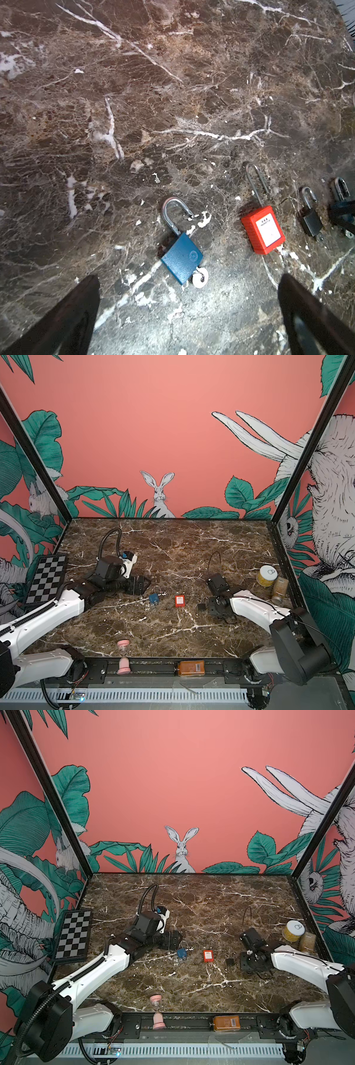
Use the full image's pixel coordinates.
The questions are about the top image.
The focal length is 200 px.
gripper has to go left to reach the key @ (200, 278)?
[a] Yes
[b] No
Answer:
[b]
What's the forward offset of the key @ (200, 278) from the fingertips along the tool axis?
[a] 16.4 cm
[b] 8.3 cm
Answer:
[b]
